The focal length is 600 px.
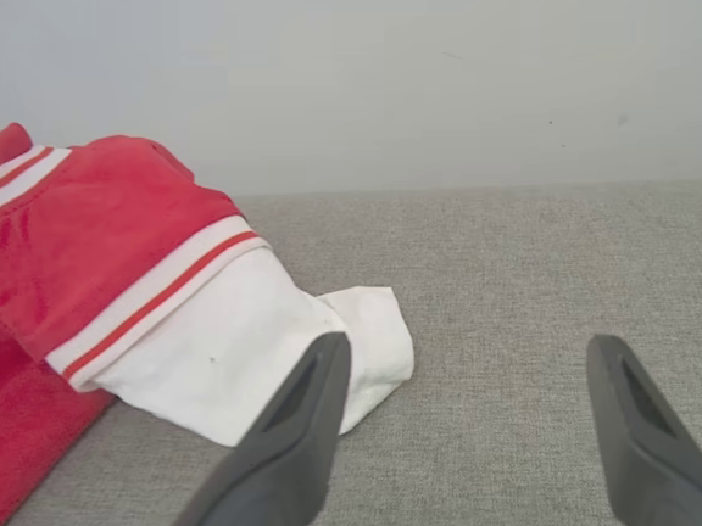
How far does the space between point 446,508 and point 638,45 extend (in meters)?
0.43

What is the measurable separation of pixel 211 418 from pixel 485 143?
0.41m

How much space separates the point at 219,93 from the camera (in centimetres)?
56.0

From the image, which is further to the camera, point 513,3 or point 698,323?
point 513,3

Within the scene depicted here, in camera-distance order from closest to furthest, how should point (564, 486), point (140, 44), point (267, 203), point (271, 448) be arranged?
point (271, 448), point (564, 486), point (267, 203), point (140, 44)

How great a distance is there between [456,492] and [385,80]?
1.308 feet

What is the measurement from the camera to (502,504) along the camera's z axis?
19.9 cm

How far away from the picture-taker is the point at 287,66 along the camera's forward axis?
53.2cm

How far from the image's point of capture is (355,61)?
0.52 meters

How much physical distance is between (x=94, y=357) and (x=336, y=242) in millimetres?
147

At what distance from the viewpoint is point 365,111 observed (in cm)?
54.7

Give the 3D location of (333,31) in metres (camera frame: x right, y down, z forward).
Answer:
(-0.015, -0.193, 0.507)

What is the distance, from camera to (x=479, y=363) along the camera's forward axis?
247 mm

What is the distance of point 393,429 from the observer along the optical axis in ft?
0.76

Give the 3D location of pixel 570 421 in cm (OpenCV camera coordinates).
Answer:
(8.2, 6.0, 21.8)

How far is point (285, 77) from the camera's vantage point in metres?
0.54

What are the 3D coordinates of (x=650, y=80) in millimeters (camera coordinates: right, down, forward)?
(258, -159, 485)

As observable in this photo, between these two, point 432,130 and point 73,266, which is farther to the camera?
point 432,130

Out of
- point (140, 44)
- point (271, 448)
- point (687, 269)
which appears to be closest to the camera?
point (271, 448)

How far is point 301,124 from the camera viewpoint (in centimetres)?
56.5

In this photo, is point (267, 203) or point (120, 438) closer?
point (120, 438)

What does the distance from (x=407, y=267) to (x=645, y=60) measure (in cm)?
32.7

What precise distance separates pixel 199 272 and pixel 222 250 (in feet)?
0.04
